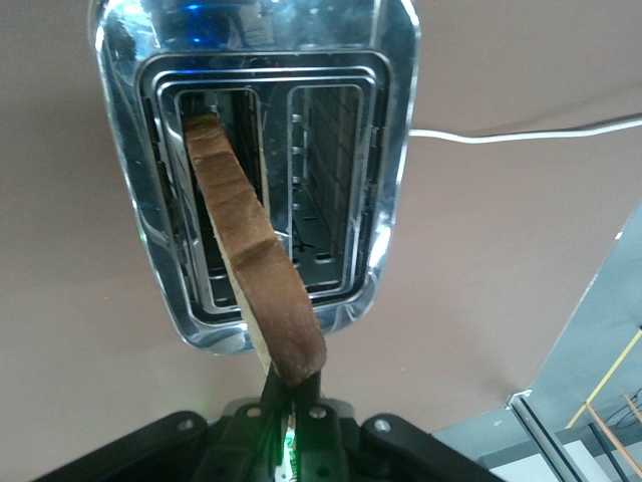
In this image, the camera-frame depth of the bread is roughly 13.6 cm.
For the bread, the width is 2.1 cm.
